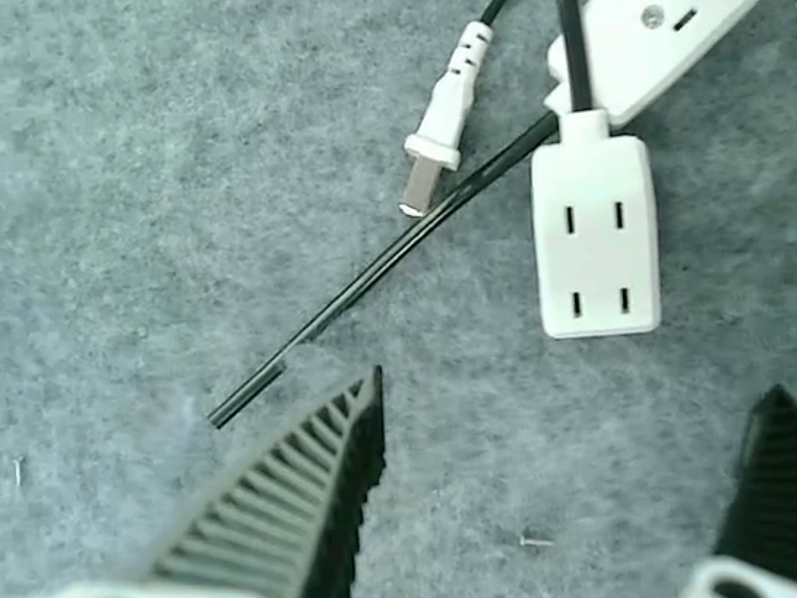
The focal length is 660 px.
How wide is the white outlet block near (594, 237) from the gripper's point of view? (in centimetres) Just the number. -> 2.9
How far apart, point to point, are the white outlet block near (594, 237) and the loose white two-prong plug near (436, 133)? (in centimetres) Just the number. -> 5.0
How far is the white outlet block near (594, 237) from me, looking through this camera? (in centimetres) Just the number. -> 16.2
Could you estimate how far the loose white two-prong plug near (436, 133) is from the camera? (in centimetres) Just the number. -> 17.5
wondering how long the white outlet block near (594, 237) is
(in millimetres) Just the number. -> 55
